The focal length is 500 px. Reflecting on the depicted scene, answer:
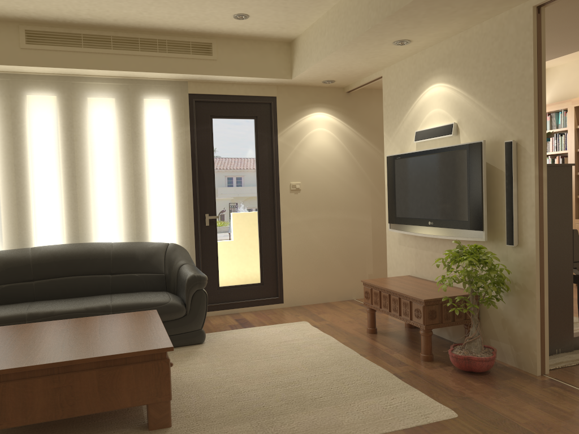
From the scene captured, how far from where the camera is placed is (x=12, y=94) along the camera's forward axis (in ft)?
16.0

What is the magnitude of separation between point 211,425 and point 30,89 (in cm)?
379

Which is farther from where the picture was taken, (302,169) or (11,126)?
(302,169)

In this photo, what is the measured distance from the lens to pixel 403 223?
480cm

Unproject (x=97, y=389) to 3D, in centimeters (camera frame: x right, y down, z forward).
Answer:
(-106, 95, 276)

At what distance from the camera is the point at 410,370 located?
3.70 meters

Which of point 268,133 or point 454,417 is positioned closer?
point 454,417

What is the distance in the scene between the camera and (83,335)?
318 centimetres

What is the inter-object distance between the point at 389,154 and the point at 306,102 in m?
1.33

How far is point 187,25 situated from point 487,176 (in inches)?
122

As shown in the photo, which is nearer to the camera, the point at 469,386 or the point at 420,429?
the point at 420,429

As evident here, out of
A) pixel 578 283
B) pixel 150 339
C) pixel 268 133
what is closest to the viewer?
pixel 150 339

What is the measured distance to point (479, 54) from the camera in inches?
153

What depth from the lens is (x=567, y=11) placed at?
3.66 metres

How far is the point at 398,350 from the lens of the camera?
4.18 meters

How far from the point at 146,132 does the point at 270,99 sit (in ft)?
4.78

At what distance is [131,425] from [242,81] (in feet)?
12.4

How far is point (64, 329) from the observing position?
3350mm

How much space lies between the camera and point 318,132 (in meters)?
6.00

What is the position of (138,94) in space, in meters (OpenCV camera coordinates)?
(-1.59, -1.29, 5.26)

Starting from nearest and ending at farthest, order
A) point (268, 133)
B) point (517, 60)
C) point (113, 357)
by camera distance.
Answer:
1. point (113, 357)
2. point (517, 60)
3. point (268, 133)

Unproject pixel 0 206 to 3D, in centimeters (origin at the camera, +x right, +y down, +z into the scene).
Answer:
(-280, -10, 485)

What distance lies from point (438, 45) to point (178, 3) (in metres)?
2.27
